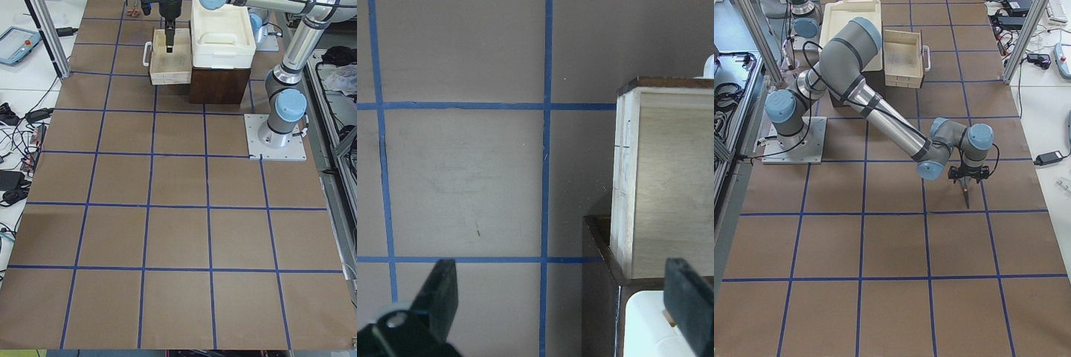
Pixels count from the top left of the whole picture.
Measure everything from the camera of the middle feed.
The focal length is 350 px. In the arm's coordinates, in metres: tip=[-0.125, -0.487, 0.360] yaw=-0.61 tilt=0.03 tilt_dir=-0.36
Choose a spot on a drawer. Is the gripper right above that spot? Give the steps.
Drawer: at (694, 185)
Where the gripper would land: (542, 156)
Gap right in the picture ≈ 0.172 m
Gap up in the picture ≈ -0.021 m
Picture right, in the arm's axes = (cos(yaw), sin(yaw)) = (cos(-0.61), sin(-0.61)) = (0.820, -0.573)
Picture up, in the arm's axes = (-sin(yaw), cos(yaw)) = (0.573, 0.820)
Move = gap right * picture right + gap up * picture up = 0.172 * (0.820, -0.573) + (-0.021) * (0.573, 0.820) = (0.129, -0.116) m
Goal = tip + move = (-0.125, -0.487) + (0.129, -0.116) = (0.004, -0.603) m
Length of the move = sqrt(0.129^2 + (-0.116)^2) = 0.173 m
Lined up (within 0.02 m)? 0.173 >= 0.02, so no
